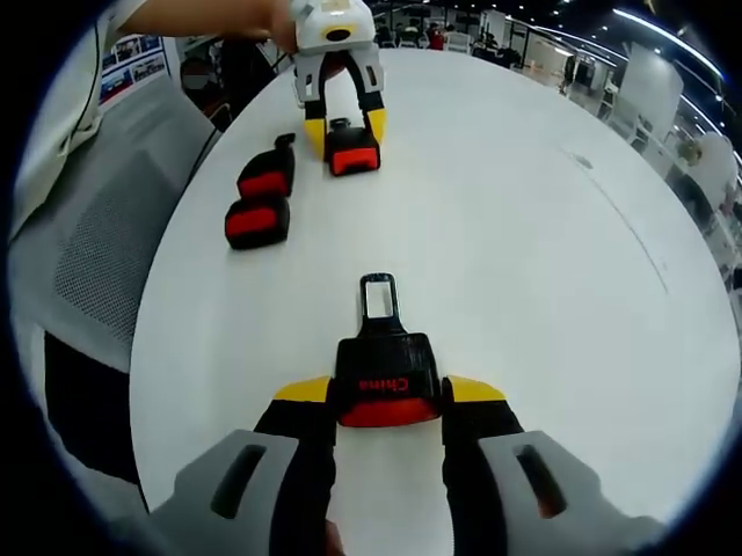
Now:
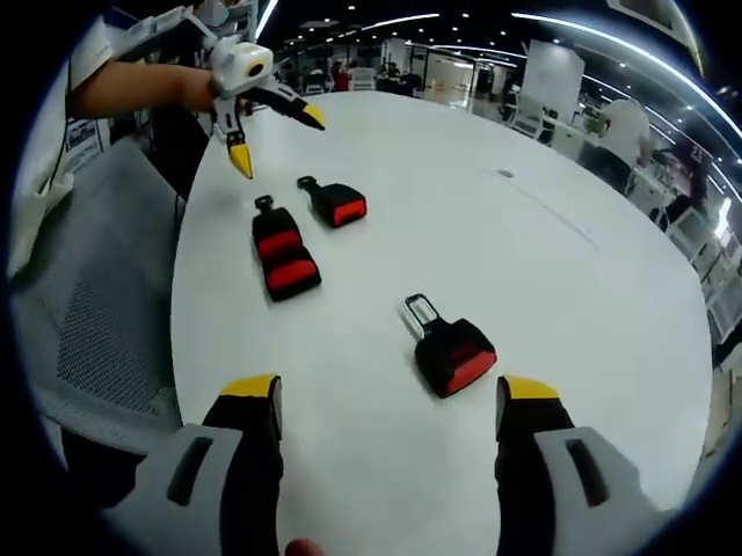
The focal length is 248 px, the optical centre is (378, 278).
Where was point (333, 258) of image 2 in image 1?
[316, 211]
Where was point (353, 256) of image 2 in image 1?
[340, 212]
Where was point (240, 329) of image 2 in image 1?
[199, 270]
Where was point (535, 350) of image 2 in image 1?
[522, 416]
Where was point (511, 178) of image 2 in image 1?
[588, 169]
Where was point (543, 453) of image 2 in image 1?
on the gripper
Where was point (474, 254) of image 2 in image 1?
[503, 245]
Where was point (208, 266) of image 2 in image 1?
[206, 201]
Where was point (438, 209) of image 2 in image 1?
[480, 177]
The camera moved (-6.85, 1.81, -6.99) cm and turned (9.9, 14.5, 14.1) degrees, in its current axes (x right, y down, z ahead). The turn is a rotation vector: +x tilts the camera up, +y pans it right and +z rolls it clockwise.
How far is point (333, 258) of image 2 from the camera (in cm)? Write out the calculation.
Match in image 1: (316, 211)
Lens distortion: small
Corrected for the turn = (316, 211) rotated by (-9.9, -14.5, -14.1) degrees = (236, 277)
Shift in x = 236 - 333 = -97 px
Pixels from centre = 236 - 378 = -142 px
Depth = (focal length × move right - pixels from centre × move ahead) / shift = (248 × (-6.85) - (-142) × (-6.99)) / (-97) = (-1698.8 - 992.58) / (-97) = -2691.38 / (-97) = 27.7 cm
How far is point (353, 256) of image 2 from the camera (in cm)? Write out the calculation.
Match in image 1: (340, 212)
Lens distortion: small
Corrected for the turn = (340, 212) rotated by (-9.9, -14.5, -14.1) degrees = (263, 272)
Shift in x = 263 - 353 = -90 px
Pixels from centre = 263 - 378 = -115 px
Depth = (focal length × move right - pixels from centre × move ahead) / shift = (248 × (-6.85) - (-115) × (-6.99)) / (-90) = (-1698.8 - 803.85) / (-90) = -2502.65 / (-90) = 27.8 cm
